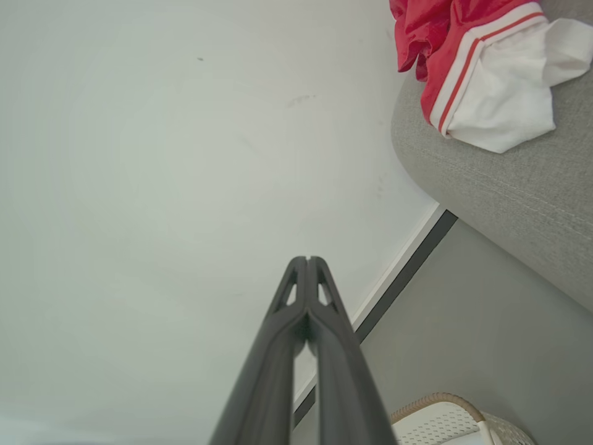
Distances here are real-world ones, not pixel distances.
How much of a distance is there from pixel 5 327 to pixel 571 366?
106.5cm

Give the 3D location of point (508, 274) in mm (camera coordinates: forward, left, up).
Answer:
(512, -384, -92)

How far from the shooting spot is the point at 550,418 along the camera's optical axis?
361mm

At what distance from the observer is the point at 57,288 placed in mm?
626

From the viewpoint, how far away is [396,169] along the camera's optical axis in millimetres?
599

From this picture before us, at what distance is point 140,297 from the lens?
652mm

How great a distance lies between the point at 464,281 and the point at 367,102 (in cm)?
40.4

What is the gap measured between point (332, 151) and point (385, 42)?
196 millimetres

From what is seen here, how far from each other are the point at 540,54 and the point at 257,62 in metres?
0.43

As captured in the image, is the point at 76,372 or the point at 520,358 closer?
the point at 520,358

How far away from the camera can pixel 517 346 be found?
0.44m

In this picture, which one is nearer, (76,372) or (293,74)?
(293,74)

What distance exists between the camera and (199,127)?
0.54 meters

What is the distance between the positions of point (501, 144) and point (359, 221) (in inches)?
16.86

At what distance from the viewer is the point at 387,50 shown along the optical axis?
1.695 feet

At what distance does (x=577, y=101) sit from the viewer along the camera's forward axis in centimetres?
16.3

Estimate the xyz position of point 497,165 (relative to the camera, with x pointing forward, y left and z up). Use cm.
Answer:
(22.2, -15.3, 4.4)

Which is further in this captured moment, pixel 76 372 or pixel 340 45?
pixel 76 372

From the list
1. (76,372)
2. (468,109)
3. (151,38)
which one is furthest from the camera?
(76,372)

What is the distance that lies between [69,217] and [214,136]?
0.32m

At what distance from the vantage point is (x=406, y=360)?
64.1 centimetres

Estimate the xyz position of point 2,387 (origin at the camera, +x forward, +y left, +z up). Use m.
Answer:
(0.708, 0.740, -0.412)

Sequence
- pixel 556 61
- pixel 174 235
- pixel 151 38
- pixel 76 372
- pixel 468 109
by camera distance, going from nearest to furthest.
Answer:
pixel 556 61, pixel 468 109, pixel 151 38, pixel 174 235, pixel 76 372
